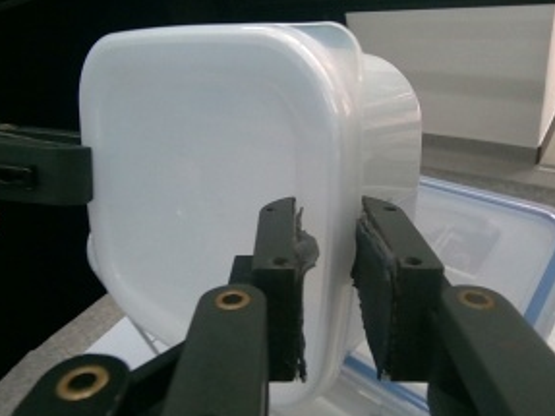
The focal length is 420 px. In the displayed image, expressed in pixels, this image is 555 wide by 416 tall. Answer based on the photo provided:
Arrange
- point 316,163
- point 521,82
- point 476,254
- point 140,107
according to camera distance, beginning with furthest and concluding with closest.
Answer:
point 521,82 → point 476,254 → point 140,107 → point 316,163

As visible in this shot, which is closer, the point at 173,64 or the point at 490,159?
the point at 173,64

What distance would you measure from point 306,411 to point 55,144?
173 mm

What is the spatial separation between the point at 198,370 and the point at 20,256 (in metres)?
1.29

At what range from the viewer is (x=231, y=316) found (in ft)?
0.20

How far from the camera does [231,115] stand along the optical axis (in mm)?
122

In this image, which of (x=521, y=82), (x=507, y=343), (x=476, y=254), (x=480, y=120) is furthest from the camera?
(x=480, y=120)

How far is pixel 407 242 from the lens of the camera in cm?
8.2

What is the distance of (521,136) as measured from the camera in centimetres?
153.8

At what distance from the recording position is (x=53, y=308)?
1281 mm

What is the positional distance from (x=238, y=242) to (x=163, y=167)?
0.145 ft

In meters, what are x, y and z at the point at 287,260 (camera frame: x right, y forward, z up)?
(0.002, 0.077, -0.009)

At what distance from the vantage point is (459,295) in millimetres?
69

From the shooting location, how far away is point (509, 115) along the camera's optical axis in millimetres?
1511

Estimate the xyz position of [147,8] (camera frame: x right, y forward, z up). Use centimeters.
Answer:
(-35.3, 115.7, 54.5)

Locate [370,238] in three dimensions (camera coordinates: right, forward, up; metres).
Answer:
(0.020, 0.088, -0.007)

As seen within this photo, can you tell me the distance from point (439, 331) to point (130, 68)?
0.14 m

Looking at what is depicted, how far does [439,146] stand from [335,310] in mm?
1831

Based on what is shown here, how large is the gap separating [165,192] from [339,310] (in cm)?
8.8

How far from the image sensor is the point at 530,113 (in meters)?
1.46

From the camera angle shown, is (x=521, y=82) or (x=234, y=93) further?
(x=521, y=82)

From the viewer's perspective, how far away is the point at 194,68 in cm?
12.7

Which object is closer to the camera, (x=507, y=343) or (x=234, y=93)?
(x=507, y=343)
